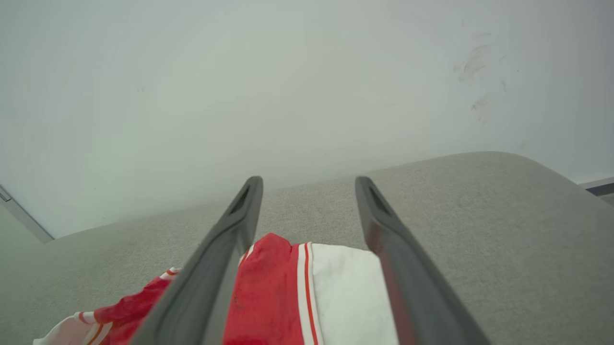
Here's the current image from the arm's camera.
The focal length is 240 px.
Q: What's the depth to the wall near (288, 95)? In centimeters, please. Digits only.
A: 53.4
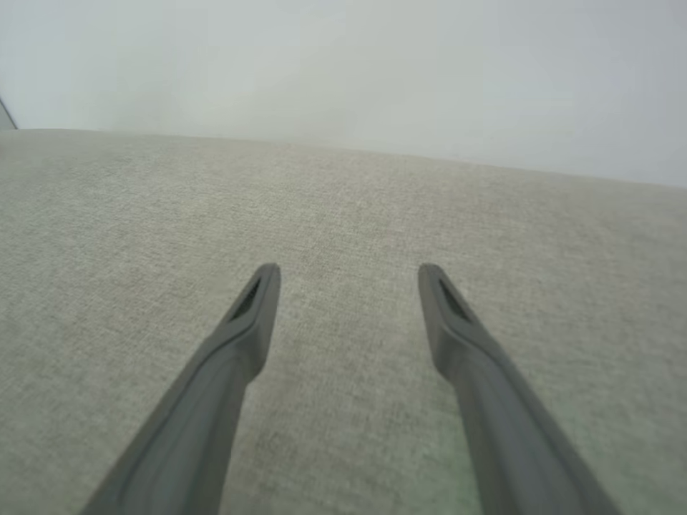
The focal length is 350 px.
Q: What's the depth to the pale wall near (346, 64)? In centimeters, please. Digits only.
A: 42.3
